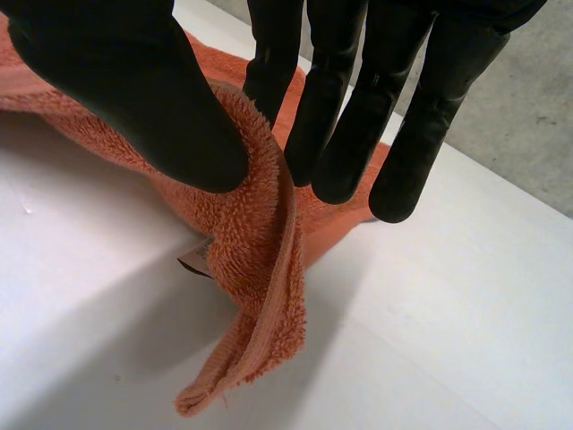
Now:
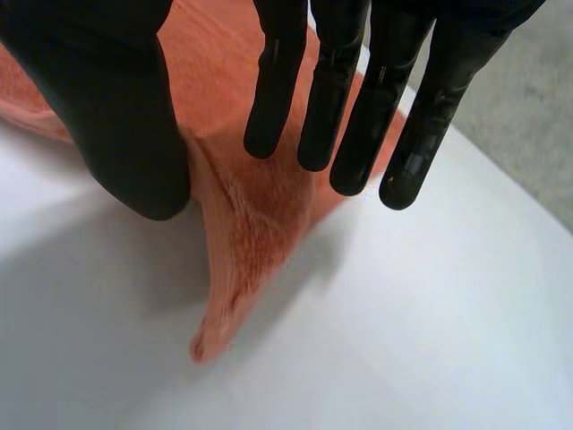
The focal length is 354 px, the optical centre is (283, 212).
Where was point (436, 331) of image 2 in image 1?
[517, 366]
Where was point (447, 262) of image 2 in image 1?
[507, 298]
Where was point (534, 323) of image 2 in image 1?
out of view
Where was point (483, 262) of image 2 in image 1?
[540, 291]
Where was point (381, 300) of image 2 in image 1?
[461, 343]
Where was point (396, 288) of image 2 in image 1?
[470, 329]
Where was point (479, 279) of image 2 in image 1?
[541, 309]
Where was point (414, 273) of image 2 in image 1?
[482, 313]
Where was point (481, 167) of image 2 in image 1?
[510, 195]
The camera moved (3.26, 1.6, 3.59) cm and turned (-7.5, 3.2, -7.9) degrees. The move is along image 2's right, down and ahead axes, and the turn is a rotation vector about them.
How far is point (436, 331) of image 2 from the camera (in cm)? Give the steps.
In image 1: (517, 366)
Lens distortion: small
With the camera's turn undone = (517, 366) rotated by (7.5, -3.2, 7.9) degrees = (461, 336)
Shift in x = 461 − 436 = 25 px
Pixels from centre = 461 − 283 = 178 px
Depth = (focal length × move right − pixels from centre × move ahead) / shift = (354 × 3.26 − 178 × 3.59) / 25 = (1154.04 − 639.02) / 25 = 515.02 / 25 = 20.6 cm
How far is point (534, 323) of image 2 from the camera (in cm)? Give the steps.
In image 1: out of view, so can't triangulate
Estimated depth ≈ 27.0 cm
